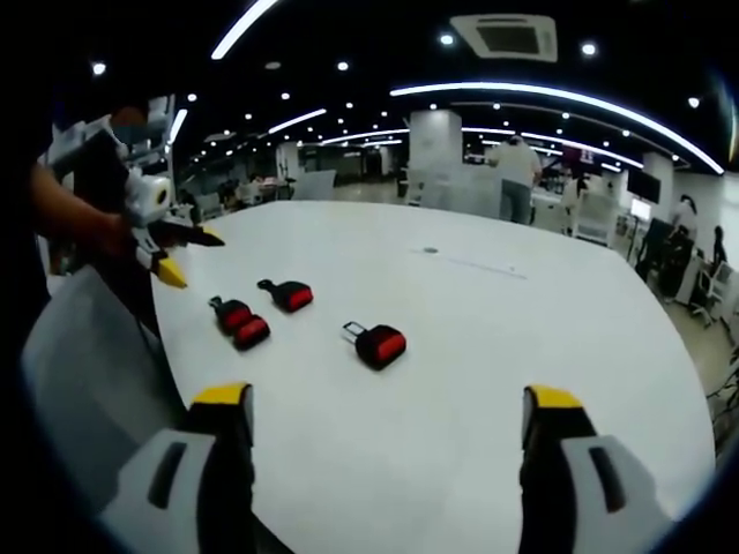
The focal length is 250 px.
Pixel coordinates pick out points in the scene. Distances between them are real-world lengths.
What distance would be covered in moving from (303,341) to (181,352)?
0.21m

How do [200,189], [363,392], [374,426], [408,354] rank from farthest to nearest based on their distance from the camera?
[200,189]
[408,354]
[363,392]
[374,426]

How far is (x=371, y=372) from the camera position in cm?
27.4

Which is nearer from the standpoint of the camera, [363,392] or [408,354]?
[363,392]

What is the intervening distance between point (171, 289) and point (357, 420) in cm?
58.9

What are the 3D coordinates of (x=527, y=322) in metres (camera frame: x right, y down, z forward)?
(0.245, 0.065, 0.344)

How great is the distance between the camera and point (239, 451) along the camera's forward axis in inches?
2.33

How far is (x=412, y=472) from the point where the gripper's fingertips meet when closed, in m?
0.11

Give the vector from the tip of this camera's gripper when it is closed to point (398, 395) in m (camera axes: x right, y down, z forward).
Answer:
(0.019, 0.059, 0.117)

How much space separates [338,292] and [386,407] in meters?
0.26

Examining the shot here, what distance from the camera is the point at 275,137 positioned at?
203.06 inches

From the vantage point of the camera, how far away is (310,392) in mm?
243

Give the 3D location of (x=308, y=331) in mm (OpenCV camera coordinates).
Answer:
(-101, 71, 343)

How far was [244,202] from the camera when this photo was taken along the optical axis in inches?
173.32

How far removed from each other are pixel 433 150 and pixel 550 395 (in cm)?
546.0

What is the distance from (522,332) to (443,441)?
0.729 feet

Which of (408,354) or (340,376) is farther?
(408,354)

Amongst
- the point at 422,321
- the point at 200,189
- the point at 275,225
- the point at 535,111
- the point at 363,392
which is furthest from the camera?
the point at 200,189

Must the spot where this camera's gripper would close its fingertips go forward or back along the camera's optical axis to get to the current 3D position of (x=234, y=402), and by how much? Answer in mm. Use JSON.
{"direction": "back", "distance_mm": 48}

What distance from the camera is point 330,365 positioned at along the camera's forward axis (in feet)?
0.93

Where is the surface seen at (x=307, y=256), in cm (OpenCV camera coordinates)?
(-18.4, -7.0, 62.2)

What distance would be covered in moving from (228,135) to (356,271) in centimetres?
653.0

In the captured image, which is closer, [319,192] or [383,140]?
[319,192]

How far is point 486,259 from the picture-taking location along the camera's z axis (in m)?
0.59

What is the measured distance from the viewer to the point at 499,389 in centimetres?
23.6

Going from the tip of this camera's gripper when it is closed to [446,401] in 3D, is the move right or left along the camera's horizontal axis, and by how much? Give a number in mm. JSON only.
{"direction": "right", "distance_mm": 69}

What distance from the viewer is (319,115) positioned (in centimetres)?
477.8
